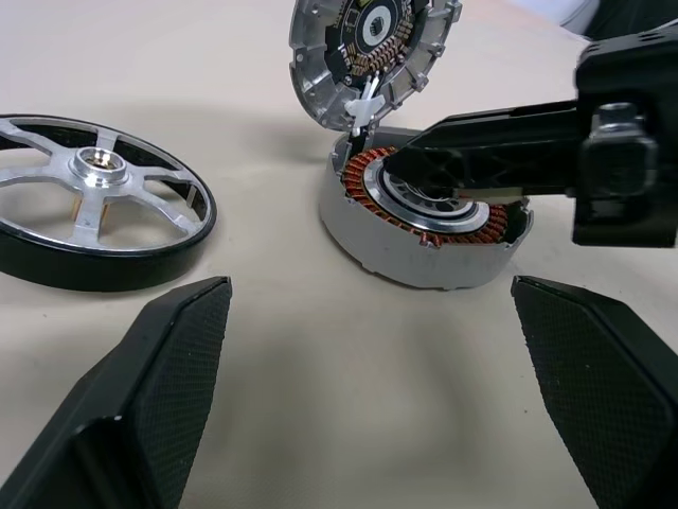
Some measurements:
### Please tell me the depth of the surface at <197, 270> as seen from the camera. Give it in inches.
6.1

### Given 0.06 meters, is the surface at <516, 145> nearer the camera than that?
no

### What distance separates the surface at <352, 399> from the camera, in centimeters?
13.0

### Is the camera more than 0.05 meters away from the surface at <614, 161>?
yes

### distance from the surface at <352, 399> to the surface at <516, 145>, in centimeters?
9.6

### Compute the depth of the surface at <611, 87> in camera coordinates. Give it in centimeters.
11.2

